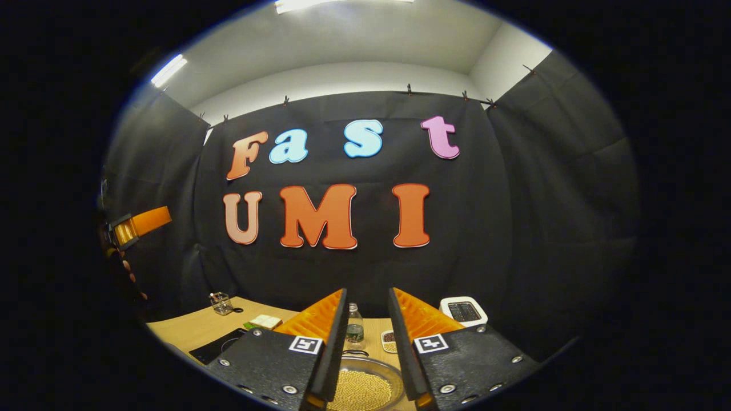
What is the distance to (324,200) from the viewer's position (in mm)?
722

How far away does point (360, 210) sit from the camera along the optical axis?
2.326 feet

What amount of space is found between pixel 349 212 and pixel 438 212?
344 mm

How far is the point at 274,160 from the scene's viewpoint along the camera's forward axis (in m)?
0.762

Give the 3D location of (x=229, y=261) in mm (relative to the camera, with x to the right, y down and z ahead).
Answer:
(-708, 228, 792)

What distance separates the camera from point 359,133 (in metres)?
0.711

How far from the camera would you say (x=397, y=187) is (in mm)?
694

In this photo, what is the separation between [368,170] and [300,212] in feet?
1.086

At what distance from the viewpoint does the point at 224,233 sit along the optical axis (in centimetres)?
77.5

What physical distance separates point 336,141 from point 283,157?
258 millimetres

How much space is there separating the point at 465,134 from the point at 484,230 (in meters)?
0.493

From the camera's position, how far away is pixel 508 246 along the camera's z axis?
66.1 cm

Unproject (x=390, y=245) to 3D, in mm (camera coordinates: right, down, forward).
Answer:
(104, 95, 702)

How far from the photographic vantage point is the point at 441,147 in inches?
26.92
